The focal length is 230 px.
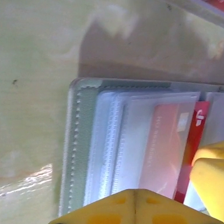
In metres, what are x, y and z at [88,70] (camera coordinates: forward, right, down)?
(0.099, -0.010, -0.017)

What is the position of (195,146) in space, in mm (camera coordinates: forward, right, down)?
(140, 53, 22)

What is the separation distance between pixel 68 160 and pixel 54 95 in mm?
28

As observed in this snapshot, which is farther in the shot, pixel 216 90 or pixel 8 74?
pixel 216 90

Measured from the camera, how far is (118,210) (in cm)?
7.2

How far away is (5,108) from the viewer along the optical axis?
0.286ft

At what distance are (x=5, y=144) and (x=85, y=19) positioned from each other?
5.8 centimetres

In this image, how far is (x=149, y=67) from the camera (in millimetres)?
115

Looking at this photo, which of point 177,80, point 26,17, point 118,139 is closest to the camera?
point 26,17

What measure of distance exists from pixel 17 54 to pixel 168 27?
7.2cm

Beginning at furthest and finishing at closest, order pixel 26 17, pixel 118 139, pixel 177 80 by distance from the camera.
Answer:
pixel 177 80 > pixel 118 139 > pixel 26 17

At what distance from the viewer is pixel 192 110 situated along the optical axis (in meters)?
0.127

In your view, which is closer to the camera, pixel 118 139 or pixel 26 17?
pixel 26 17

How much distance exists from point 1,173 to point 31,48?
0.163 feet

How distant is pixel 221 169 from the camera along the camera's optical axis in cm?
11.2

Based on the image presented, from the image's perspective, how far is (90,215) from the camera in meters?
0.071

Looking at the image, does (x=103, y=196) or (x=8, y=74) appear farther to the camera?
(x=103, y=196)

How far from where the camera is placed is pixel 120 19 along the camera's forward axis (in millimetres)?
99

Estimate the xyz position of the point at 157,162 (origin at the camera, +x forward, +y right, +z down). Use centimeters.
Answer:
(12.4, 2.5, 2.8)

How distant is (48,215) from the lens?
4.36 inches

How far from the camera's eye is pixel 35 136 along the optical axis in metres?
0.096

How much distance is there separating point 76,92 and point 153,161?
0.057m
